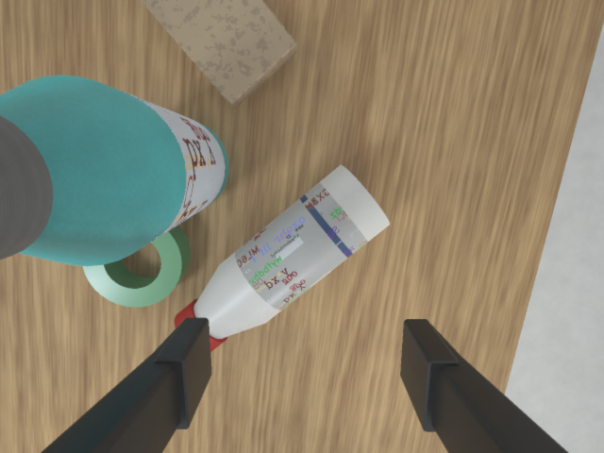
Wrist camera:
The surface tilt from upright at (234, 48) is 90°.
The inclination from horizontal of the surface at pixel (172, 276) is 0°.
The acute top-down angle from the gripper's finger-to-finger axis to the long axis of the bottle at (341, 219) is 39°.
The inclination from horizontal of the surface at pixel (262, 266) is 25°.
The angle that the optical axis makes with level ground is 78°.
